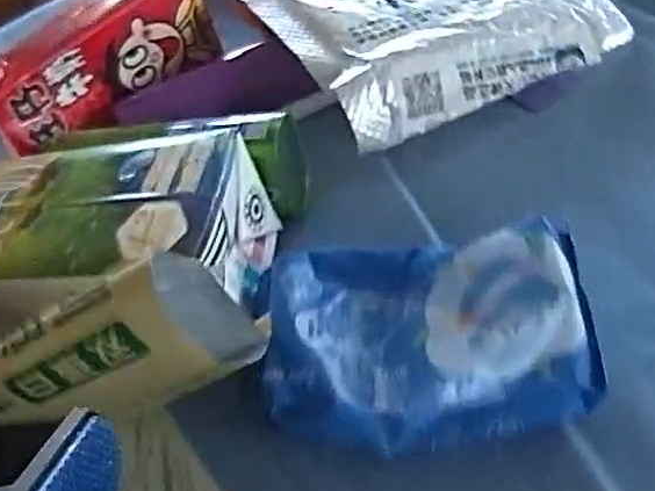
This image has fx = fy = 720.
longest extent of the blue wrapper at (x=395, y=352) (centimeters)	7.0
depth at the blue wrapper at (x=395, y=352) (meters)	0.155
